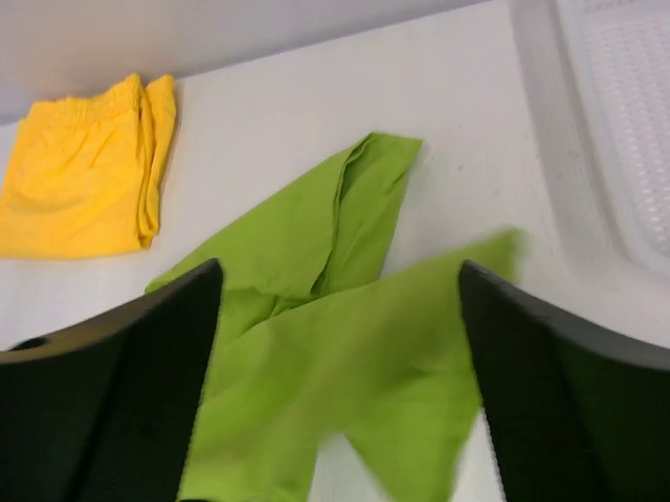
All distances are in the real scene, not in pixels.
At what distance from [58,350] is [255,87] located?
542 millimetres

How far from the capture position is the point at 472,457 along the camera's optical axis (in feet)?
1.14

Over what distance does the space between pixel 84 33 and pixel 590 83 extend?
1.940 ft

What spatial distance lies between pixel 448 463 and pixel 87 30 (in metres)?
0.62

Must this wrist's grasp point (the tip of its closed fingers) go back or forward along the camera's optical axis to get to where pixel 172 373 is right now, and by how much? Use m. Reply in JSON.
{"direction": "back", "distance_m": 0.043}

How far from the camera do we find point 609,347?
2.80 inches

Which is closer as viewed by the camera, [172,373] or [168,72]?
[172,373]

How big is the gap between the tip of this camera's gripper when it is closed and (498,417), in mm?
67

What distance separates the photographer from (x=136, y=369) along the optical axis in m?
0.09

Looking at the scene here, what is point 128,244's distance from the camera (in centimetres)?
53.3

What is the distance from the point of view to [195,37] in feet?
1.58

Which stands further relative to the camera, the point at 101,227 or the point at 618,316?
the point at 101,227

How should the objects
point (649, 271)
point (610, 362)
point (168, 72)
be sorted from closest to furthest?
1. point (610, 362)
2. point (649, 271)
3. point (168, 72)

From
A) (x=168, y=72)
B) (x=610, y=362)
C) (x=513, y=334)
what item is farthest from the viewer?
(x=168, y=72)

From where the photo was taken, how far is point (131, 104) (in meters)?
0.54

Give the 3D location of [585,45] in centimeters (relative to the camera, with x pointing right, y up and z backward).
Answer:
(26.4, 22.0, -42.6)

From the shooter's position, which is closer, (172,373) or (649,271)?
(172,373)

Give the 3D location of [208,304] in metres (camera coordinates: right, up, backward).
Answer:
(-0.046, -0.019, -0.134)

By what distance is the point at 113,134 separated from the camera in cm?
55.9

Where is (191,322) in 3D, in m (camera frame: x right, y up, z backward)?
(-0.047, -0.023, -0.121)

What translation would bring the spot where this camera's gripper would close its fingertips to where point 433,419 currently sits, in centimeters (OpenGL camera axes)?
(8.2, -13.7, -20.0)

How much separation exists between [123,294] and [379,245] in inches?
13.99

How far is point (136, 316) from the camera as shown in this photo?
0.301ft

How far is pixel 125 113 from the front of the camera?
0.55 meters

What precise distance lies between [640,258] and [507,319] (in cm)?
33.7

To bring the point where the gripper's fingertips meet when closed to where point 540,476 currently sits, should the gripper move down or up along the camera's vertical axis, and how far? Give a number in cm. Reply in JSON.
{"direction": "down", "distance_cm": 3.6}

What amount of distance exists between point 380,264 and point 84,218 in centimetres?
43.5
